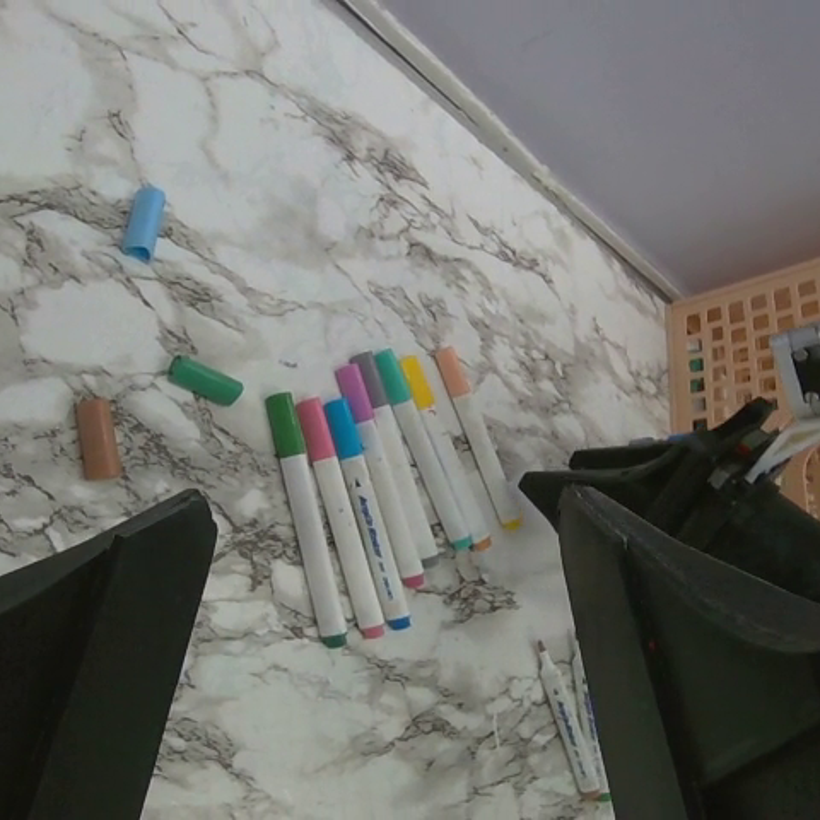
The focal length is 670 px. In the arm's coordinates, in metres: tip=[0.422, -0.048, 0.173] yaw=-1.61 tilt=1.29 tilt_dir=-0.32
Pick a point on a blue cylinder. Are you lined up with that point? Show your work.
Blue cylinder: pixel (142, 231)
Spot straight below the gripper: (105, 554)
Error right in the picture ≈ -0.008 m (measured in the arm's xy plane; from this camera angle, the point appears right of the landing spot)
Error up in the picture ≈ 0.131 m
Picture right, in the arm's axes = (cos(yaw), sin(yaw)) = (cos(-1.61), sin(-1.61)) = (-0.039, -0.999)
Picture up, in the arm's axes = (-sin(yaw), cos(yaw)) = (0.999, -0.039)
Move = error right × picture right + error up × picture up = -0.008 × (-0.039, -0.999) + 0.131 × (0.999, -0.039) = (0.131, 0.003) m
Goal = tip + move = (0.422, -0.048) + (0.131, 0.003) = (0.553, -0.045) m
Distance to move = √(0.131² + 0.003²) = 0.131 m
Lined up (within 0.02 m)? 0.131 ≥ 0.02, so no
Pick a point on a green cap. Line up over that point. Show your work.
Green cap: pixel (279, 405)
Spot straight below the gripper: (105, 554)
Error right in the picture ≈ 0.066 m
Error up in the picture ≈ 0.073 m
Picture right, in the arm's axes = (cos(yaw), sin(yaw)) = (cos(-1.61), sin(-1.61)) = (-0.039, -0.999)
Picture up, in the arm's axes = (-sin(yaw), cos(yaw)) = (0.999, -0.039)
Move = error right × picture right + error up × picture up = 0.066 × (-0.039, -0.999) + 0.073 × (0.999, -0.039) = (0.070, -0.069) m
Goal = tip + move = (0.422, -0.048) + (0.070, -0.069) = (0.492, -0.117) m
Distance to move = √(0.070² + (-0.069)²) = 0.098 m
Already lined up (within 0.02 m)? 0.098 ≥ 0.02, so no
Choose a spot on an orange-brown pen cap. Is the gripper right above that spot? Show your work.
Orange-brown pen cap: pixel (446, 357)
Spot straight below the gripper: (105, 554)
Error right in the picture ≈ 0.182 m
Error up in the picture ≈ 0.129 m
Picture right, in the arm's axes = (cos(yaw), sin(yaw)) = (cos(-1.61), sin(-1.61)) = (-0.039, -0.999)
Picture up, in the arm's axes = (-sin(yaw), cos(yaw)) = (0.999, -0.039)
Move = error right × picture right + error up × picture up = 0.182 × (-0.039, -0.999) + 0.129 × (0.999, -0.039) = (0.122, -0.187) m
Goal = tip + move = (0.422, -0.048) + (0.122, -0.187) = (0.544, -0.235) m
Distance to move = √(0.122² + (-0.187)²) = 0.223 m
Lined up (within 0.02 m)? 0.223 ≥ 0.02, so no
